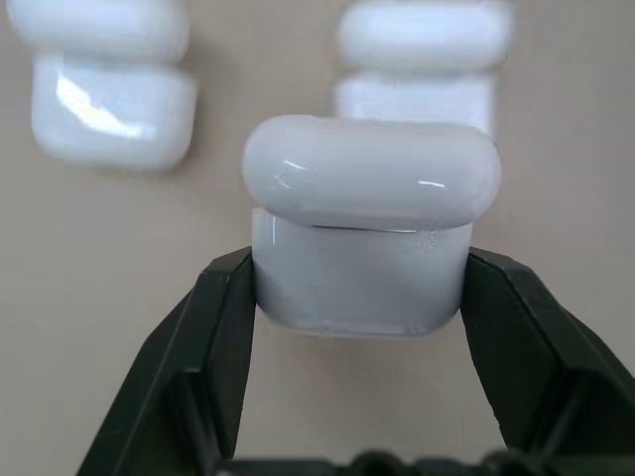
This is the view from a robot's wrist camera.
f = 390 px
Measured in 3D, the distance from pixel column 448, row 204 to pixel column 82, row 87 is 11.3 centimeters.
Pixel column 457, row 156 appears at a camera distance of 6.8 centimeters.
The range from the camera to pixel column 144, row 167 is 12.4 centimeters.
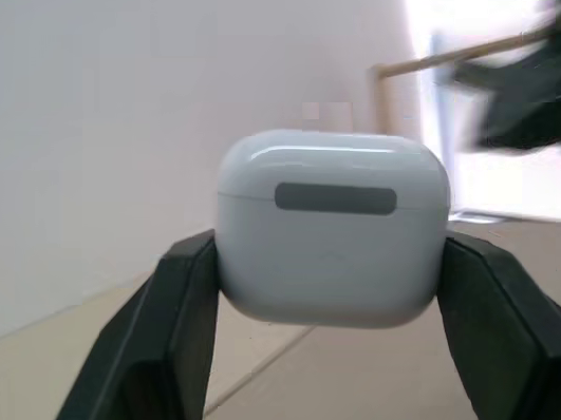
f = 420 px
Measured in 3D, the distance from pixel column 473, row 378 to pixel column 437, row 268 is 2.2 centimeters.
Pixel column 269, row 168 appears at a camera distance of 8.5 centimeters.
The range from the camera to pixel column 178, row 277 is 7.5 centimeters.
